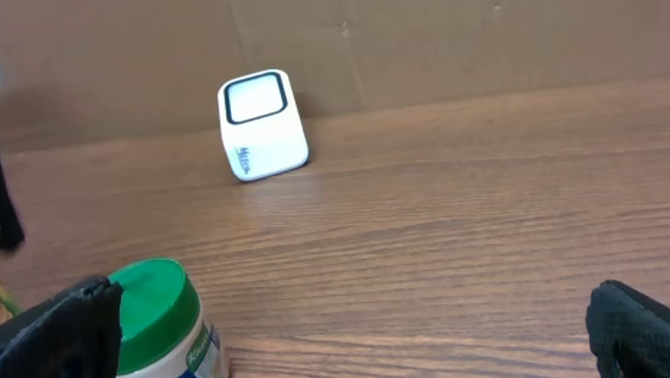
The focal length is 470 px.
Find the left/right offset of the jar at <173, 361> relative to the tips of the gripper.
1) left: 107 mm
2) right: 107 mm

1

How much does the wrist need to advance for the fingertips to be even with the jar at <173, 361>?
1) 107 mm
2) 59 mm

1

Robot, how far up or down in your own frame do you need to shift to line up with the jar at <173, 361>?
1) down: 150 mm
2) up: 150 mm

1

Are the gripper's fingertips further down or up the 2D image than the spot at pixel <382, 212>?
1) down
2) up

1

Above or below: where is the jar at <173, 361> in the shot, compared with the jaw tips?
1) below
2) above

1

